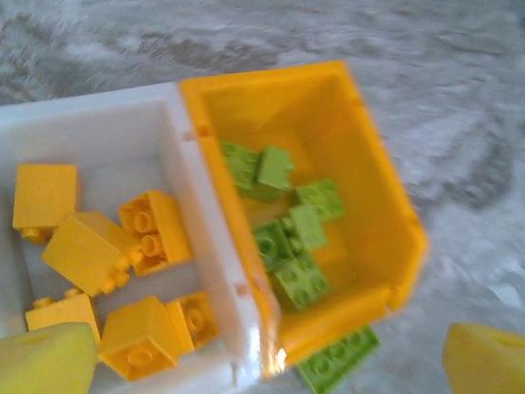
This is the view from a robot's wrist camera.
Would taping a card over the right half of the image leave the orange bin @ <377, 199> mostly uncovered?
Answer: No.
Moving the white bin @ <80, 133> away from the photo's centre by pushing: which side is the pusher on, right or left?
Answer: Right.
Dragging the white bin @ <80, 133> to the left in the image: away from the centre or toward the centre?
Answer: Away from the centre.
